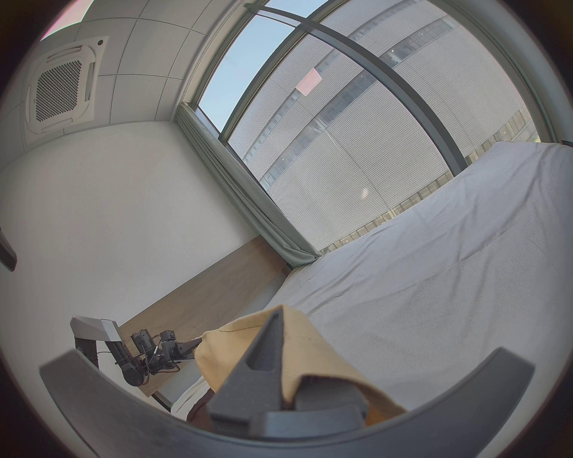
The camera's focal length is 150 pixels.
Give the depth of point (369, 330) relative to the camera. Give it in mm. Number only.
350
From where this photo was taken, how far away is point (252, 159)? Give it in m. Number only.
1.488
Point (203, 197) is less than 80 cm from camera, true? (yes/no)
No
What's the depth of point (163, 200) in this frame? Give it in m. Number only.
1.079
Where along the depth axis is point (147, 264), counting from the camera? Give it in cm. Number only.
78.7
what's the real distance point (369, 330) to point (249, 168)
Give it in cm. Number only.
161.6
